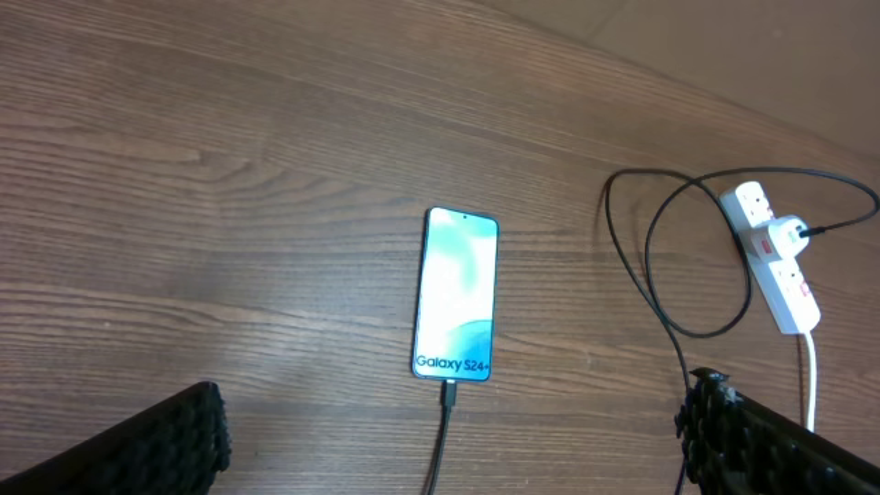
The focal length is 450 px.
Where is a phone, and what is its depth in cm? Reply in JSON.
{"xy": [457, 288], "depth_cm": 42.0}
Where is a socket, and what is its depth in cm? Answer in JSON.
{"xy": [780, 279], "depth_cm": 57.4}
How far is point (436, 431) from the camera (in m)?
0.39
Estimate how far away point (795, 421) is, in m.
0.56
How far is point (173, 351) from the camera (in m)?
0.33
